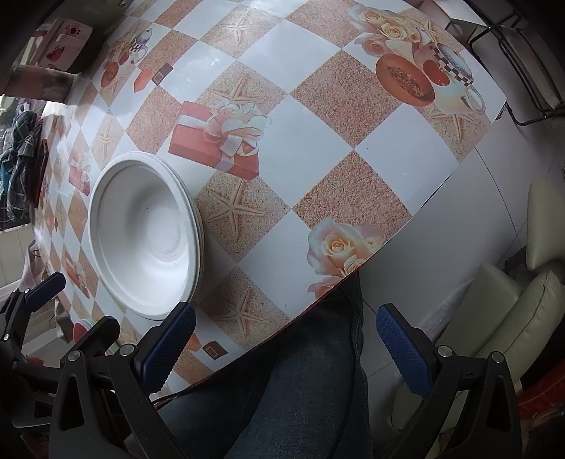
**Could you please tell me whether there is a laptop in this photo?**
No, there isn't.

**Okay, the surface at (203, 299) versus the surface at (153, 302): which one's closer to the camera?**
surface at (153, 302)

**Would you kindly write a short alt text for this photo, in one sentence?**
A wrist-camera view of a white bowl on a table with a checkered, floral and starfish pattern.

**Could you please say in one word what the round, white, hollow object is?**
Bowl

